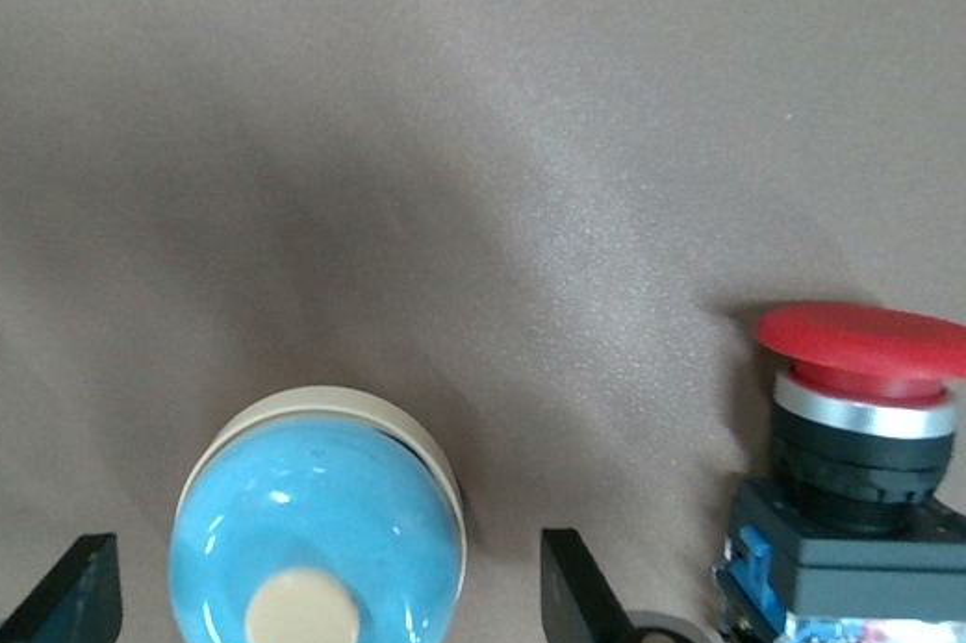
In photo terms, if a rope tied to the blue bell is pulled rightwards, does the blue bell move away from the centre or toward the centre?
Toward the centre.
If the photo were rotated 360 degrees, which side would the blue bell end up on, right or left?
Left.
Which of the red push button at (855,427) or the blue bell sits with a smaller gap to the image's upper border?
The red push button.
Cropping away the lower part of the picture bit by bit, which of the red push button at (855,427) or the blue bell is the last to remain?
The red push button.
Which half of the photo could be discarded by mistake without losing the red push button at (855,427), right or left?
Left.
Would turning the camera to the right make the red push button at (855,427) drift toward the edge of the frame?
No.
